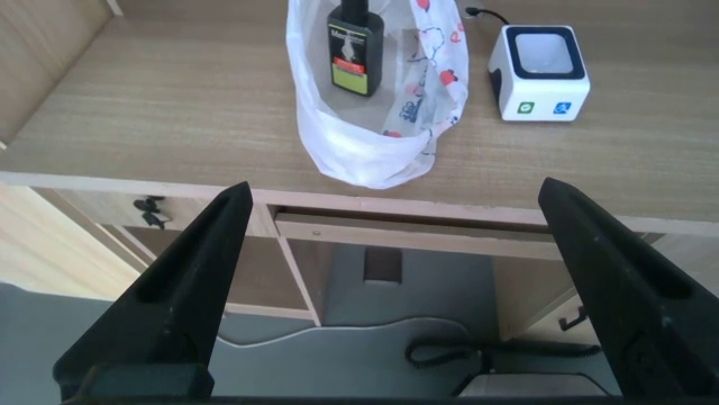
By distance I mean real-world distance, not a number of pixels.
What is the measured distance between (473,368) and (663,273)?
0.991 meters

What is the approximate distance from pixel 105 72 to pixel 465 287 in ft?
3.169

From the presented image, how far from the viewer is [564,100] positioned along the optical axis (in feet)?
1.436

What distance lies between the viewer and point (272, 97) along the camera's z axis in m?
0.495

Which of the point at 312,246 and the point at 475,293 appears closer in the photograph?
the point at 312,246

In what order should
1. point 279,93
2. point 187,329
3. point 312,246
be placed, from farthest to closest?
1. point 312,246
2. point 279,93
3. point 187,329

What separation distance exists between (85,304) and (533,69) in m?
1.290

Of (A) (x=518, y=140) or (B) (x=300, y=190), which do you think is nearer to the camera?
(B) (x=300, y=190)

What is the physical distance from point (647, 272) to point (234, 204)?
0.109m

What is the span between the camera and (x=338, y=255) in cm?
114.7

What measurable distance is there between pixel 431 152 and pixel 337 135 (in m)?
0.135

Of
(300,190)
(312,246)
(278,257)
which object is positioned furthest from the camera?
(278,257)

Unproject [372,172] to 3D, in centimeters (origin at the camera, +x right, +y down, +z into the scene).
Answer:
(1.7, -3.9, 37.0)

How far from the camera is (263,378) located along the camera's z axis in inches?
37.87

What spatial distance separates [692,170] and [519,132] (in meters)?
0.195

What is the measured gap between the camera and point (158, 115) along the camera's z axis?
0.479 meters

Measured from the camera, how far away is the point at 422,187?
1.356 ft

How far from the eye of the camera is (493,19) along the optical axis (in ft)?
1.940

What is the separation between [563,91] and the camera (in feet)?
1.407

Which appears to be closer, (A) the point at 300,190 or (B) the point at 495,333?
(A) the point at 300,190

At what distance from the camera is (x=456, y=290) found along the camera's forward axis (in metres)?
1.079

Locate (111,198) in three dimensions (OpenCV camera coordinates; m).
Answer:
(-0.314, -0.018, 0.484)

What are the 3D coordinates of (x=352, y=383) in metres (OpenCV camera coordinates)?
(-0.008, 0.431, 0.951)
